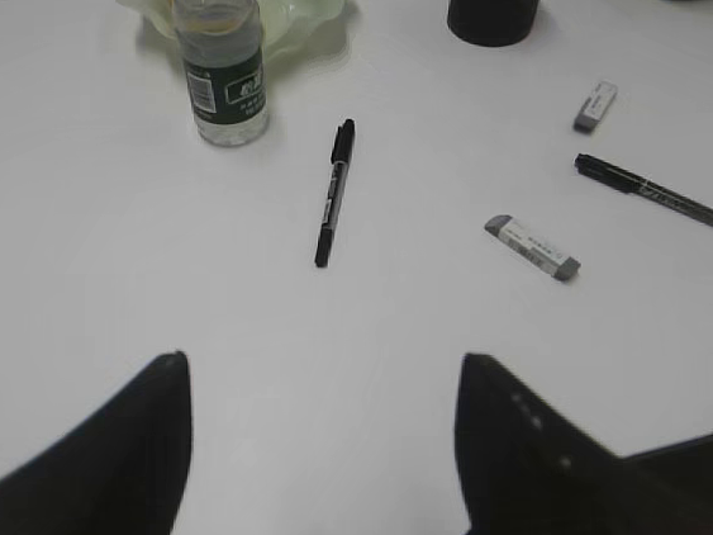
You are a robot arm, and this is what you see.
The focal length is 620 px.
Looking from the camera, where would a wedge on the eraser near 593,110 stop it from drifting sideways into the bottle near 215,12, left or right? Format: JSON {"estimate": "left"}
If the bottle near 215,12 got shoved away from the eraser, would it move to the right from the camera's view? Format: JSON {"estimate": "no"}
